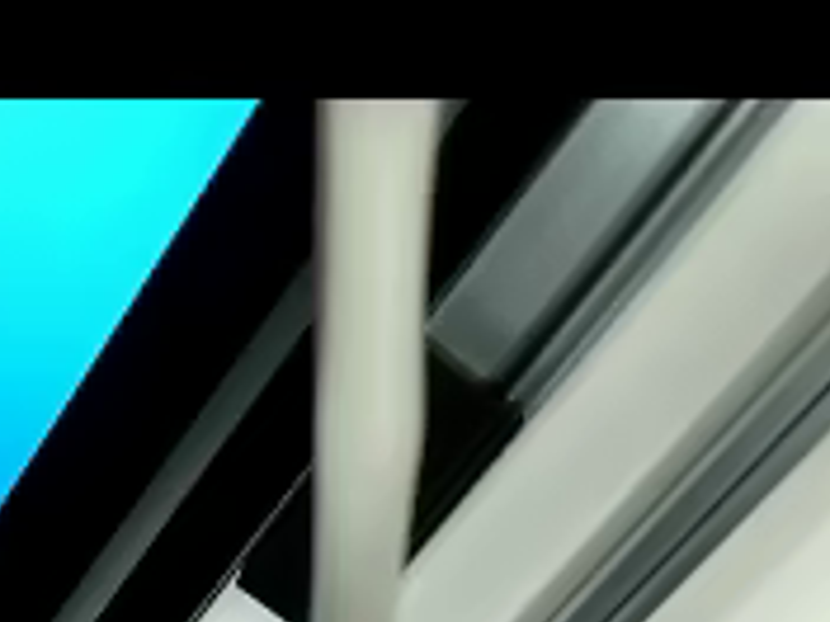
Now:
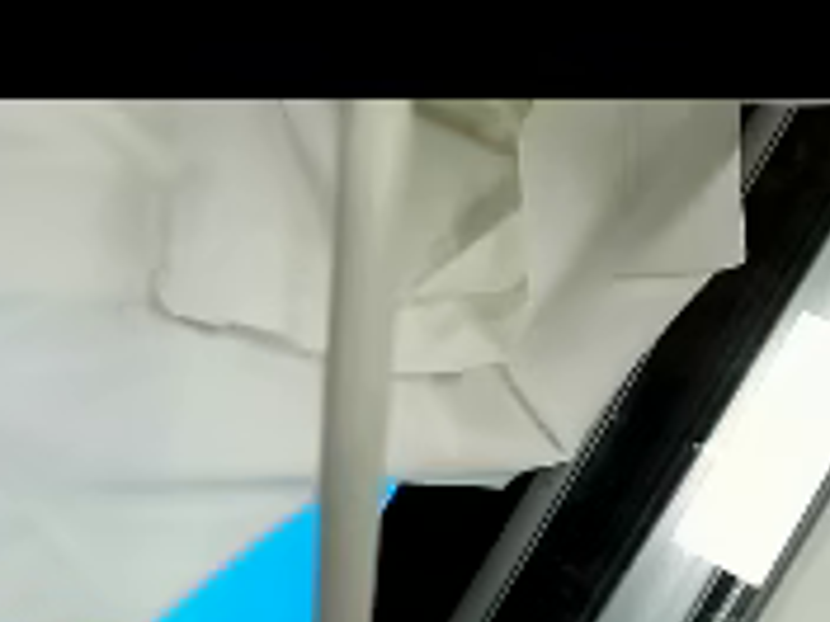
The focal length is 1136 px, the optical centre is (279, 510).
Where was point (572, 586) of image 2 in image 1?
out of view
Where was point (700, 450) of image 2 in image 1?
out of view
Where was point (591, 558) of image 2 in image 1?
out of view
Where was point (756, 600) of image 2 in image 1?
out of view
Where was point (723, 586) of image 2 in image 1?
out of view
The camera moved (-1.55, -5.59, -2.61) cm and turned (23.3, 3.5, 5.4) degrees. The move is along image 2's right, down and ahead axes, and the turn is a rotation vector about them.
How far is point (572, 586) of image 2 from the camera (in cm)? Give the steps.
Match in image 1: out of view, so can't triangulate
Depth by eye: about 36.7 cm
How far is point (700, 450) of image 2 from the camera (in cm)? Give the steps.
Match in image 1: out of view, so can't triangulate
Depth by eye: about 36.0 cm
